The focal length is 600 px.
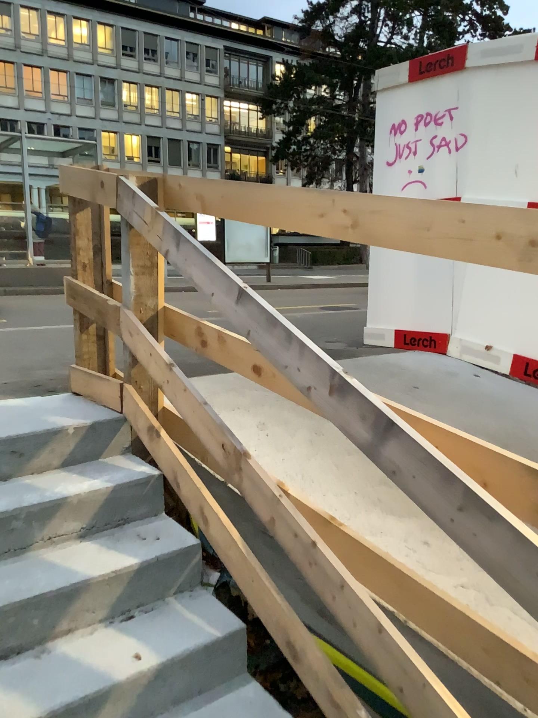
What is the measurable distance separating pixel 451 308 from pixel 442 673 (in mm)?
3100

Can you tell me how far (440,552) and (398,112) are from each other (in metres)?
3.57

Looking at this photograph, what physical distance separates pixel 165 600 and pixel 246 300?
1.07m

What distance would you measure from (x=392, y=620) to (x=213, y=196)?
1.42 m

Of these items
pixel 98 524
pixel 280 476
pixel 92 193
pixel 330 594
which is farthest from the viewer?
pixel 92 193

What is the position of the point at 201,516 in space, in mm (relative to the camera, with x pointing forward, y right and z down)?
(1991, -221, 551)

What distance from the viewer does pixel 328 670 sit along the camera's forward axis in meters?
1.59

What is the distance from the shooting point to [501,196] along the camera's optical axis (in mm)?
3834

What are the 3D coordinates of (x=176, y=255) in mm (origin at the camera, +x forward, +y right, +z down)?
(1949, -299, -314)

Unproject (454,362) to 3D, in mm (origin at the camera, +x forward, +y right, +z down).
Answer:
(4195, 1312, 75)

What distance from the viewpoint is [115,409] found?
99.7 inches

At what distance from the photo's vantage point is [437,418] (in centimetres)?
312

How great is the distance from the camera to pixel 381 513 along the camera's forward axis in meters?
2.15

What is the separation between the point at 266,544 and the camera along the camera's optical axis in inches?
85.4

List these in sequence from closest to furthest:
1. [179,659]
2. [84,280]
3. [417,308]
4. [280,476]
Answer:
[179,659] < [280,476] < [84,280] < [417,308]

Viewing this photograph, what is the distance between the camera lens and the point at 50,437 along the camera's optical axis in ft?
7.48

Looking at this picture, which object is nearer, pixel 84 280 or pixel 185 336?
pixel 185 336

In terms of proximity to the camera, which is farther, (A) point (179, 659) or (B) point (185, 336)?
(B) point (185, 336)

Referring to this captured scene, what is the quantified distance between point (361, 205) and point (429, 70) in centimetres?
321

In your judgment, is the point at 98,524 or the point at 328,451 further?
the point at 328,451

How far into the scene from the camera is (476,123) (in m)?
3.93

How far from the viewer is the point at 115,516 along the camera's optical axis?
7.11 ft

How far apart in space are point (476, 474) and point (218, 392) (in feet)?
6.31
